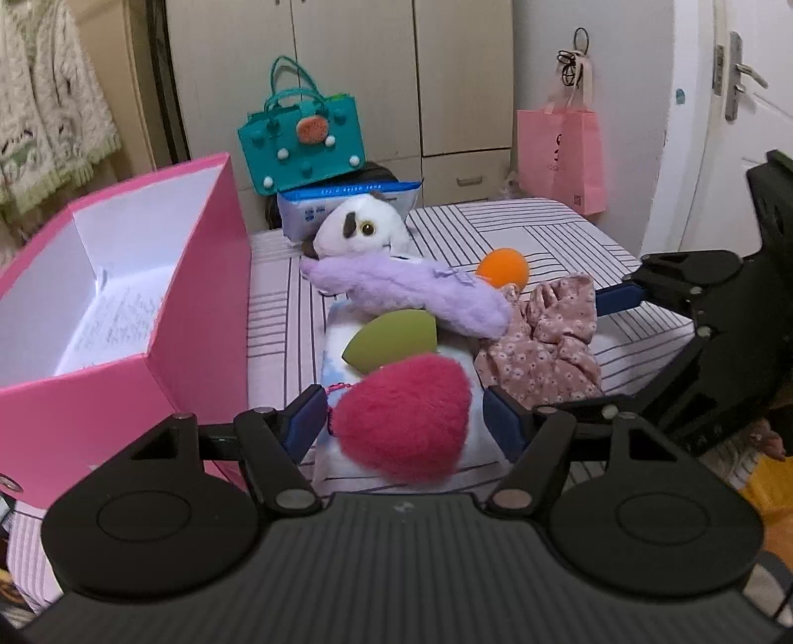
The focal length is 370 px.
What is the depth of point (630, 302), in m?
0.21
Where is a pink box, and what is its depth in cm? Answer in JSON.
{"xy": [125, 302], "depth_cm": 30.8}
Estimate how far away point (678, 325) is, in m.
0.26
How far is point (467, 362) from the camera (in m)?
0.22
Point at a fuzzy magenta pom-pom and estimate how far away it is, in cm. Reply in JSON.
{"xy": [400, 423], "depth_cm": 14.2}
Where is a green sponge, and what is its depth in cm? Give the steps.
Location: (395, 336)
Edges: (342, 355), (435, 324)
Apparent span = √((435 − 342)² + (355 − 324)²) = 98 px
Physical span ≈ 5.3 cm
Distance = focal length × physical span / apparent span = 370 × 5.3 / 98 = 20.0 cm
